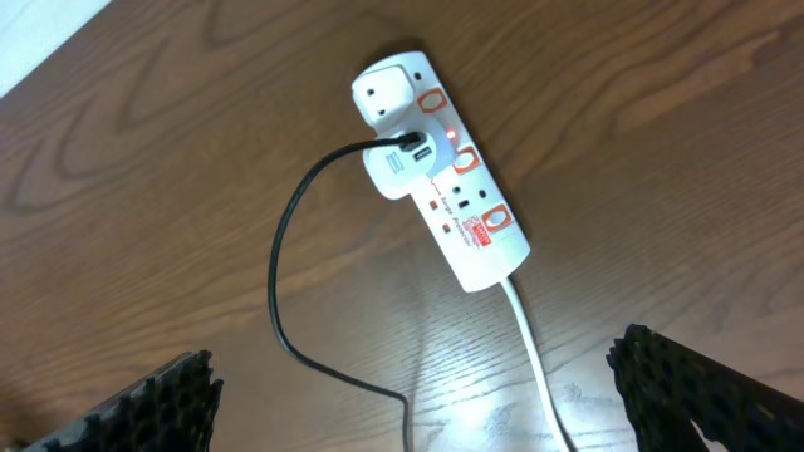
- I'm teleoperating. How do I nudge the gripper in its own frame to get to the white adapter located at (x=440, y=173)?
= 3.3 centimeters right, 3.0 centimeters down and 25.0 centimeters forward
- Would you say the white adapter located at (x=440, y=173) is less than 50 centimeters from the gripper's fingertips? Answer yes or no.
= yes
